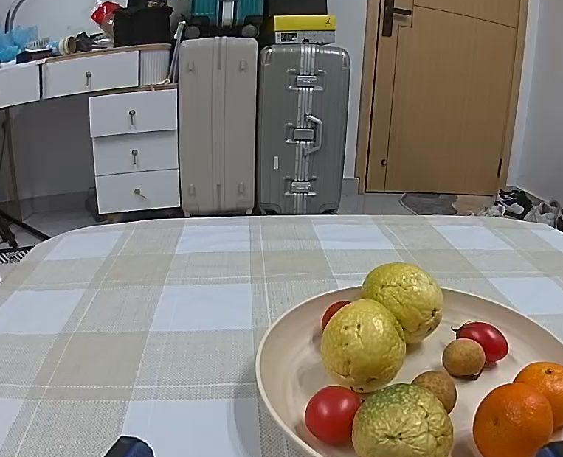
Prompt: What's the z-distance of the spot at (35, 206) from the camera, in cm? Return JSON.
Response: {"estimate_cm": 278.7}

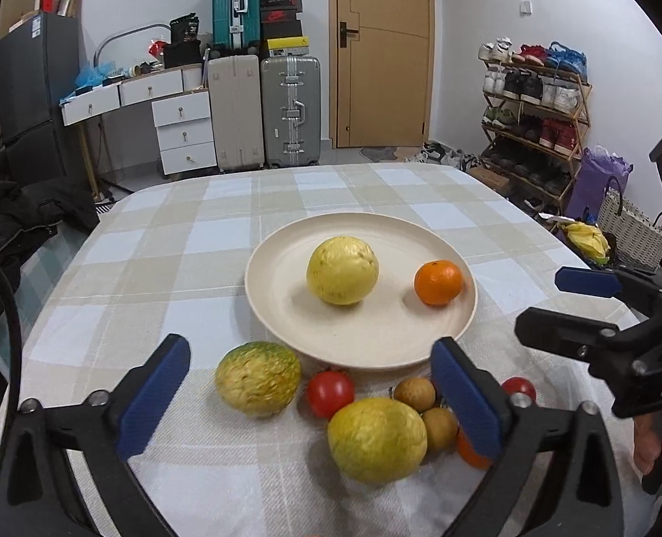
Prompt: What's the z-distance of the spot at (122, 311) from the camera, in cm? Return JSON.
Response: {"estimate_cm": 25.4}

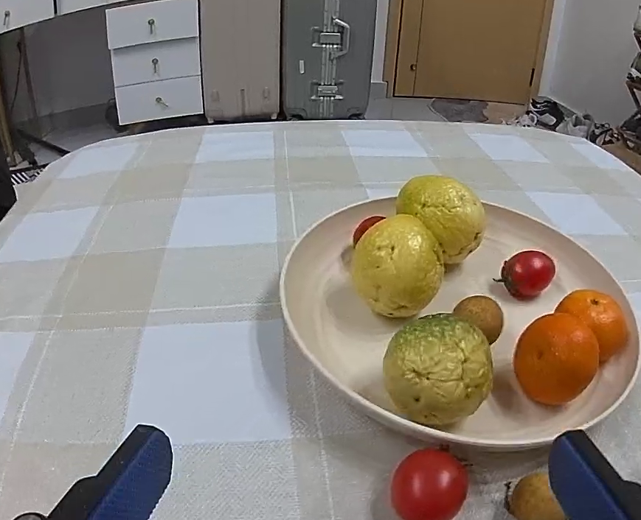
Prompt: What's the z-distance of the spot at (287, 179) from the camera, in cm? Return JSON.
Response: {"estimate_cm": 47.0}

